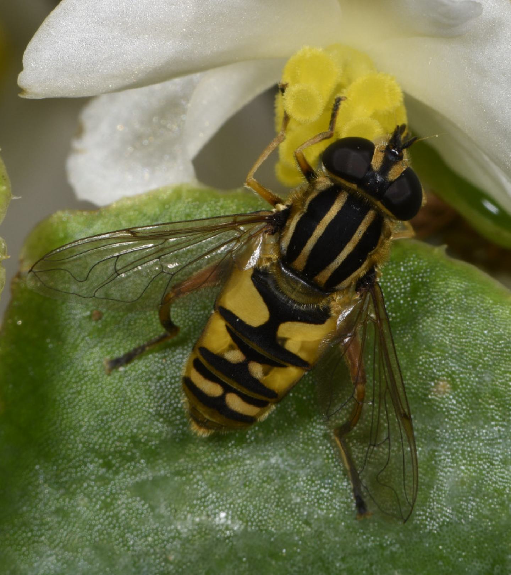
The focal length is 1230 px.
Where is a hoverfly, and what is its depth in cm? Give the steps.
Location: (281, 303)
Endpoints: (133, 227), (409, 410)
Apparent size = √((409 − 133)² + (410 − 227)²) = 331 px
Physical size ≈ 1.2 cm
Depth = focal length × physical size ÷ apparent size = 1230 × 1.2 ÷ 331 = 4.5 cm
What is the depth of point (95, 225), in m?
0.05
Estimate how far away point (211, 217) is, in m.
0.05
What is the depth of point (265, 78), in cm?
5.1
